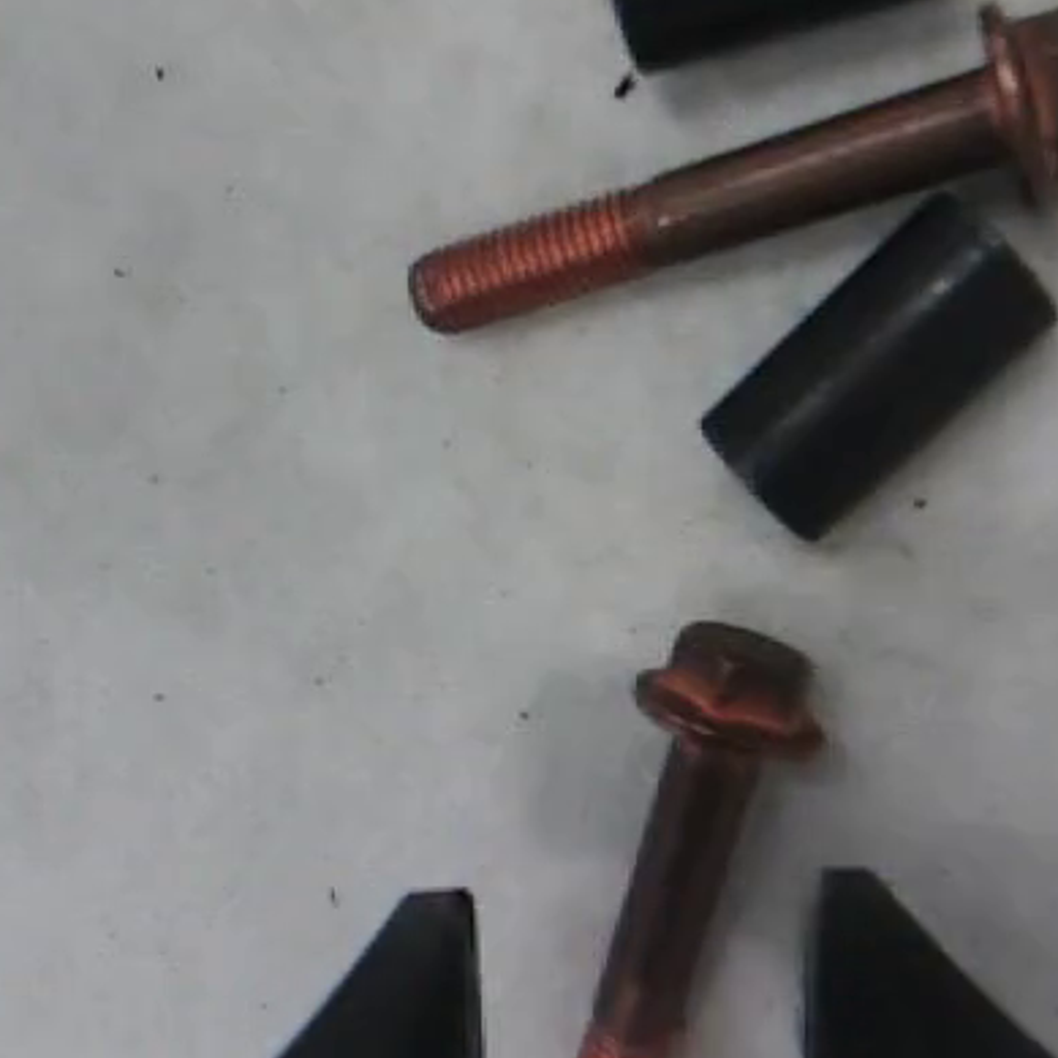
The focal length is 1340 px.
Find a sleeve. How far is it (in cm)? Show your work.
Pixel: (874, 368)
Opposite edges: (748, 489), (1008, 246)
Size in pixels = √((1008 − 748)² + (489 − 246)²) = 356 px
True size ≈ 3.3 cm
Depth = focal length × true size / size in pixels = 1340 × 3.3 / 356 = 12.4 cm
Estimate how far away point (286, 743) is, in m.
0.16
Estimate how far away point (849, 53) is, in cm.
13.7
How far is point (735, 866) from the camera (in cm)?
15.0
